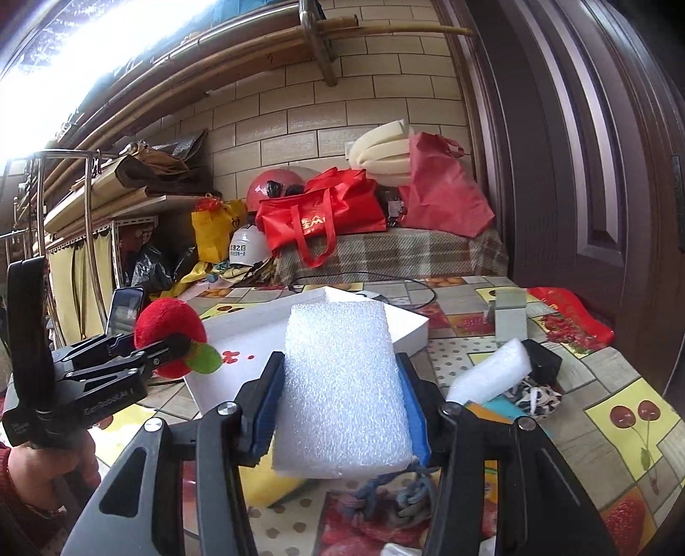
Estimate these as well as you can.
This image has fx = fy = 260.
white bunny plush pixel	not visible
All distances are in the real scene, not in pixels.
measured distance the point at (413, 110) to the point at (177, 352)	1.209 m
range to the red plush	0.179 m
